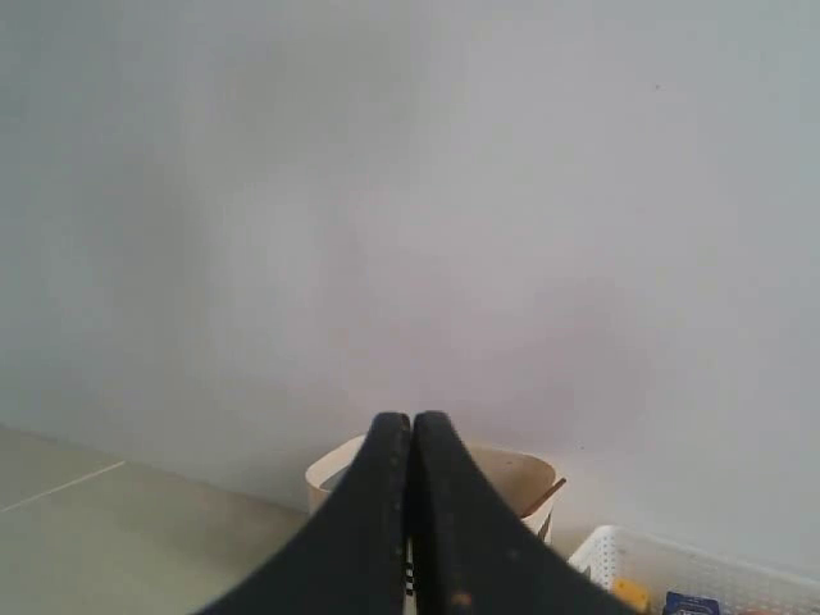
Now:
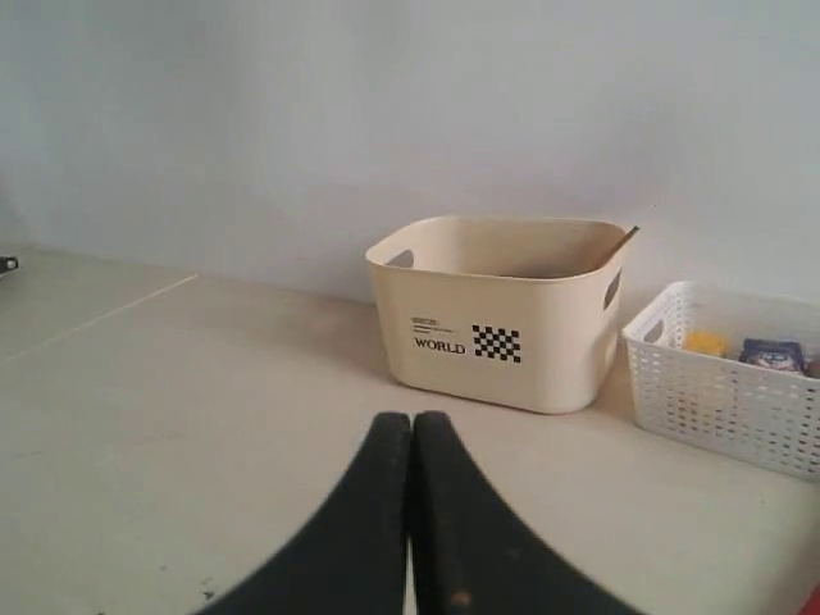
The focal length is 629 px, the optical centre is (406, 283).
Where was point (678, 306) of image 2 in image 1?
[605, 551]
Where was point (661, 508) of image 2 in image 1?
out of view
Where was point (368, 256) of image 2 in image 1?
[307, 476]
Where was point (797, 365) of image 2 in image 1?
out of view
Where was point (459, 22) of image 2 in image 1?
[413, 263]
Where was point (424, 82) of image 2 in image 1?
[378, 307]
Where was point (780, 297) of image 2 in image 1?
[698, 553]
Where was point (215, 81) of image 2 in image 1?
[181, 279]
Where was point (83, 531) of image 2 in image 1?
out of view
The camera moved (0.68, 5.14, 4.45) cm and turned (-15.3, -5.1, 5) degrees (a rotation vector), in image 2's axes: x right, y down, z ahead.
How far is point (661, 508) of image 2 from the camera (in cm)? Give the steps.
In image 1: out of view, so can't triangulate
Estimated depth ~ 47.9 cm
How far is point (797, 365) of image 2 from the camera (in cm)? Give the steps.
In image 1: out of view, so can't triangulate
Estimated depth ~ 54.6 cm
